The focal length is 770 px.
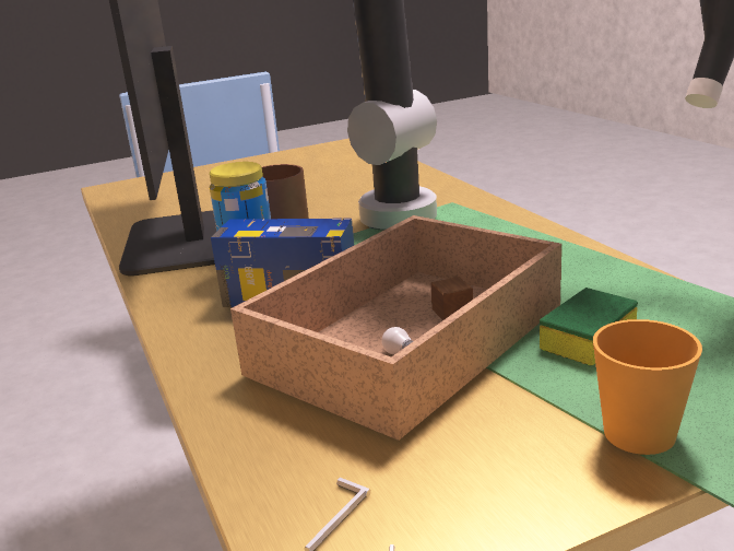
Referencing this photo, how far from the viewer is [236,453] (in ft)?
2.17

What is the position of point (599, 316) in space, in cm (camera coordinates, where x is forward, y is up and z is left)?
(75.9, -4.0, -23.0)

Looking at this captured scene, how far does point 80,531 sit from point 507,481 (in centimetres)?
143.9

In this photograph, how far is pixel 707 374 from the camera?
0.71m

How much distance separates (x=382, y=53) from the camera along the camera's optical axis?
3.428ft

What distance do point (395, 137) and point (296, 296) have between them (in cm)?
34.7

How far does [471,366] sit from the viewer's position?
73.0 centimetres

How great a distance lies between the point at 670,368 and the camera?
567 mm

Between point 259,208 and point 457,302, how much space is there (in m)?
0.29

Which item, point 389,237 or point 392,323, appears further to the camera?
point 389,237

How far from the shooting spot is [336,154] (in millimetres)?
1558

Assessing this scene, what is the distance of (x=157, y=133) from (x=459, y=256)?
41.2cm

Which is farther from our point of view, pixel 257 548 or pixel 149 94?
pixel 149 94

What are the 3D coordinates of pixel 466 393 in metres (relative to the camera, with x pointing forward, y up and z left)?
(0.720, -0.110, -0.094)

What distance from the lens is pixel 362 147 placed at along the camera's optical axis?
1102 mm

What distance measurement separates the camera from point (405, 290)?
3.035 feet

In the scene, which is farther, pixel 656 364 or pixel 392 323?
pixel 392 323
